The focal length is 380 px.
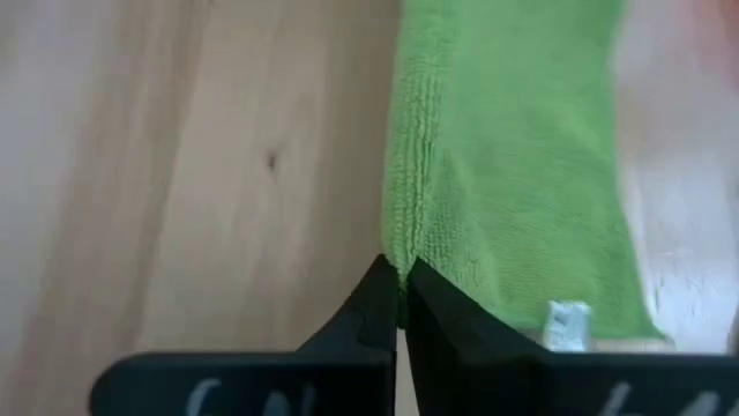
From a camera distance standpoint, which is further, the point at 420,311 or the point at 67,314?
the point at 67,314

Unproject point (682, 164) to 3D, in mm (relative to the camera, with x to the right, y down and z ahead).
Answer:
(198, -27, 233)

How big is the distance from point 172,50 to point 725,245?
0.320 meters

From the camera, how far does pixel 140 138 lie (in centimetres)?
11.4

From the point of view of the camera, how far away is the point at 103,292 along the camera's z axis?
102 millimetres

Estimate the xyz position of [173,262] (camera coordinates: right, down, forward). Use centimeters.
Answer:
(-5.8, 1.6, 11.0)

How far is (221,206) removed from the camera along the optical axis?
0.119 metres

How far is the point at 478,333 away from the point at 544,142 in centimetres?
14.2

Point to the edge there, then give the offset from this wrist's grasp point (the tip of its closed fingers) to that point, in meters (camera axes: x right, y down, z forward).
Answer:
(404, 249), offset (-0.001, -0.007, -0.007)

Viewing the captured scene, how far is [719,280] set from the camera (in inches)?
8.80

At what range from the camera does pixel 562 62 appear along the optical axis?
7.63 inches

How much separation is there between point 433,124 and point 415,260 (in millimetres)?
70

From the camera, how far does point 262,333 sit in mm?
116

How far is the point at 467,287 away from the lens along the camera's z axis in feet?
0.471

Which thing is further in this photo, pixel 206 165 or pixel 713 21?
pixel 713 21

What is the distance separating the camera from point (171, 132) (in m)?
0.118

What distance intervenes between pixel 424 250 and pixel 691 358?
104 millimetres

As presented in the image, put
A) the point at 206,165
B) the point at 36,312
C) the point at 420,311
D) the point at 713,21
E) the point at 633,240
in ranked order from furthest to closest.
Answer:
the point at 713,21, the point at 633,240, the point at 206,165, the point at 36,312, the point at 420,311
